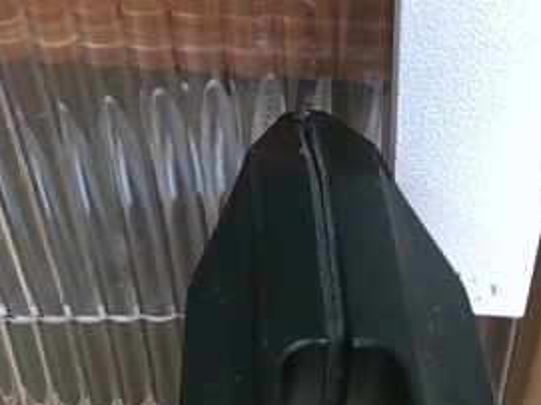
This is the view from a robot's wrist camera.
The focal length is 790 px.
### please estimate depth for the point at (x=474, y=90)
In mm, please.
85 mm

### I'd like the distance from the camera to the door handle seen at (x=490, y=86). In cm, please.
8.4 cm

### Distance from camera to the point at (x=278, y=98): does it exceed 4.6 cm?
Yes

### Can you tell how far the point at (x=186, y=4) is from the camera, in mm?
98 mm

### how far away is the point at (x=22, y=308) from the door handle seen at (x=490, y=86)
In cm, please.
9.2 cm

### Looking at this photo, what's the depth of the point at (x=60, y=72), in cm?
10.6 cm

